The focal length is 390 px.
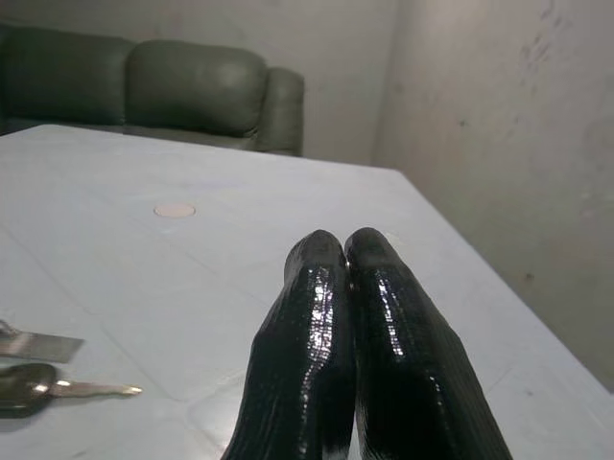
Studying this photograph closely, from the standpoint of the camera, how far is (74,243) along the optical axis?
1.261ft

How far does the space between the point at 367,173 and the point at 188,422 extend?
0.65 metres

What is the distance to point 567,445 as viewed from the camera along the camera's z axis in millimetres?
229

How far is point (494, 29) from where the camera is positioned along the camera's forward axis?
80.5cm

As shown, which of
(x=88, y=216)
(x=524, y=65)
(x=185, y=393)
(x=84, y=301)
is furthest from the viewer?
(x=524, y=65)

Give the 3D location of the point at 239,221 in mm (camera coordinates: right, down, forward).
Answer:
(-83, -1, 483)

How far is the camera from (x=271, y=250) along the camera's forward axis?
1.388 feet

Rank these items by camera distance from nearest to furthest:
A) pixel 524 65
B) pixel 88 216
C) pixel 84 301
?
pixel 84 301
pixel 88 216
pixel 524 65

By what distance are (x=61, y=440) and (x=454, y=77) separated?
102.8 cm

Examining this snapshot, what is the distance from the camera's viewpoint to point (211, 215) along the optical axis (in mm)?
492

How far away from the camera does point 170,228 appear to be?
44.3cm

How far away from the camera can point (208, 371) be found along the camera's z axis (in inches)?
9.92

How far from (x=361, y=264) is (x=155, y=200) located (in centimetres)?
48.2

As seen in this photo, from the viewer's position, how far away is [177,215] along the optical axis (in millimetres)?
478

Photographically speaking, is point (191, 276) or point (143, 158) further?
point (143, 158)

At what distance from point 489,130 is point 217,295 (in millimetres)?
679

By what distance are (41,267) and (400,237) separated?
385 millimetres

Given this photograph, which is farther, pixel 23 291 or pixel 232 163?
pixel 232 163

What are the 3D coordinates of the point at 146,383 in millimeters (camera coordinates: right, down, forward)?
(-97, 98, 236)

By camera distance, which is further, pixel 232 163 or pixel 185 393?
pixel 232 163

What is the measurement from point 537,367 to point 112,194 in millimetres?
507

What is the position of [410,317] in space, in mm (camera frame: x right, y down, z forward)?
(17, 16, 66)

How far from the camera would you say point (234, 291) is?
13.43 inches
